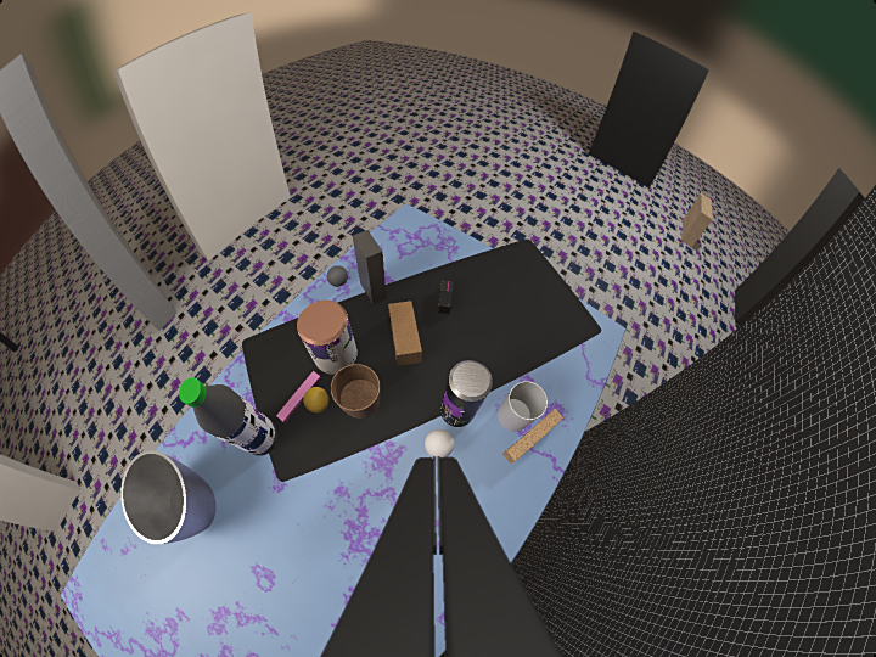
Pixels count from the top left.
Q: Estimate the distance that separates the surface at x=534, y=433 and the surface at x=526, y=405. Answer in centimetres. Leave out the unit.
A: 5.7
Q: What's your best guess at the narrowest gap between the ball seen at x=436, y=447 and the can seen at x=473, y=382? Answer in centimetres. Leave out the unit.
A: 1.5
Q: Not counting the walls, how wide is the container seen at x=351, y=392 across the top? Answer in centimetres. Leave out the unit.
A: 6.8
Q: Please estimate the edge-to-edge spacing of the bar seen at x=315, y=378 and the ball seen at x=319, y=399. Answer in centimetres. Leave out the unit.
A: 0.7
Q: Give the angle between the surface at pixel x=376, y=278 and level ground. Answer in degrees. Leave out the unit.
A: 89
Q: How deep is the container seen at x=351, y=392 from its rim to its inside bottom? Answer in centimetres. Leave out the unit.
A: 4.7
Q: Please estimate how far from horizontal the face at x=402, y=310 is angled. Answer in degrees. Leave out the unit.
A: 0
